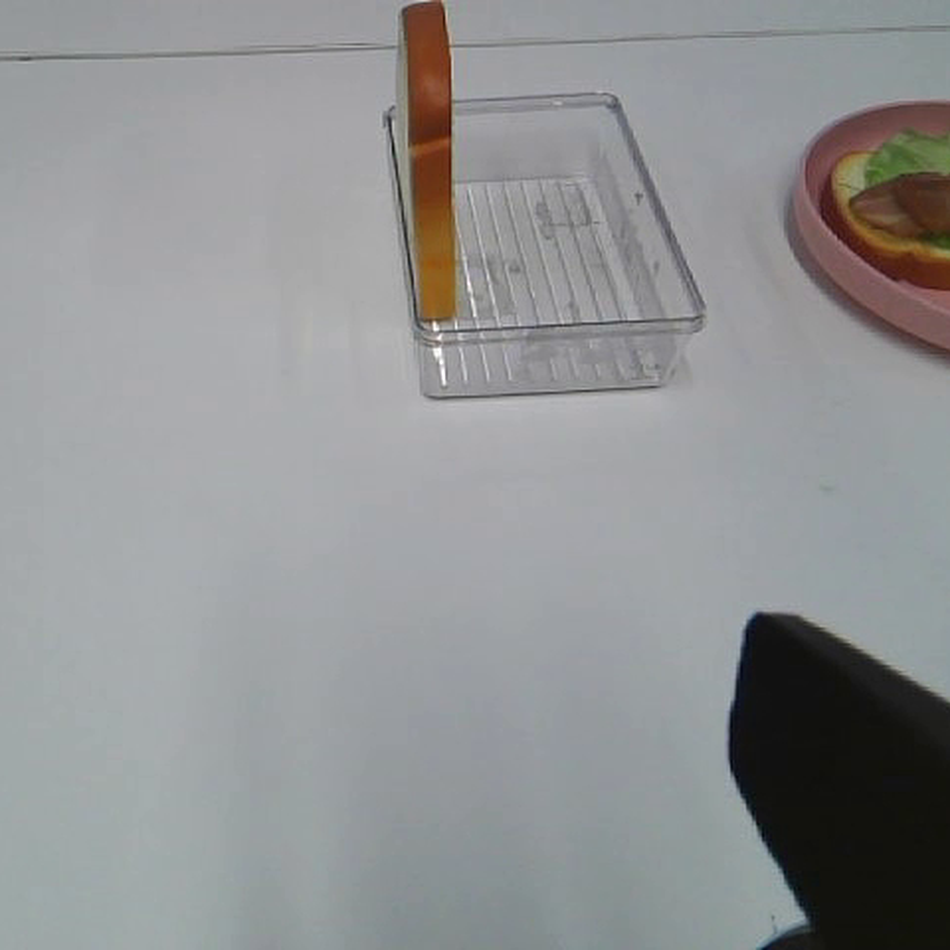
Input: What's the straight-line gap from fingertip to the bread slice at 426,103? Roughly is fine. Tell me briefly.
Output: The Euclidean distance from the gripper fingertips to the bread slice at 426,103 is 0.36 metres.
